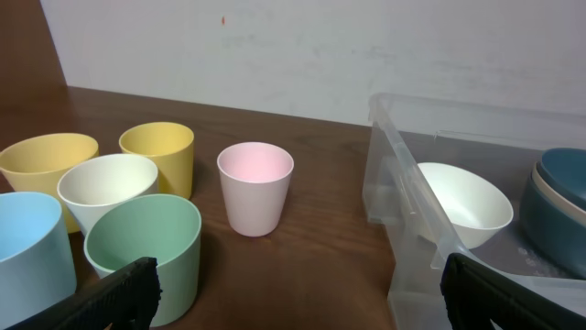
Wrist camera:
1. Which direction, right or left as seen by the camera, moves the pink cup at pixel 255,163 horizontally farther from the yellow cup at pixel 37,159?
Right.
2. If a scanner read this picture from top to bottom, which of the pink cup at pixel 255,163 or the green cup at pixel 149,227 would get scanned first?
The pink cup.
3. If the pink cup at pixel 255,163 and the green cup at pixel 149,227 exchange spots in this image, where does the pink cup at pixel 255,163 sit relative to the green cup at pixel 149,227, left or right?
Left.
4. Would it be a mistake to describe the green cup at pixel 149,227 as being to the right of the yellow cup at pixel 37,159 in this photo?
No.
